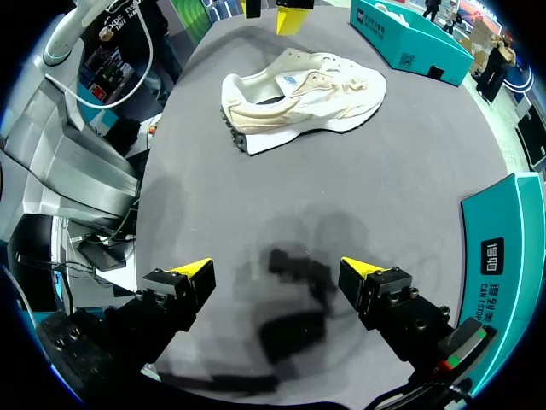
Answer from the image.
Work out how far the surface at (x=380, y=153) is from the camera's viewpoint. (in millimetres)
250 millimetres
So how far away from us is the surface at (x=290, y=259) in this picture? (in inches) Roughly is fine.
9 inches
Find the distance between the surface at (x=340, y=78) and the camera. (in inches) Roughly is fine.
7 inches
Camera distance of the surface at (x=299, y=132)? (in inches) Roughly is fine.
11 inches
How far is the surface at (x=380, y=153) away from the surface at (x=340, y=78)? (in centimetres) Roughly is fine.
13 centimetres
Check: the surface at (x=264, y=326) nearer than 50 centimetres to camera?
Yes
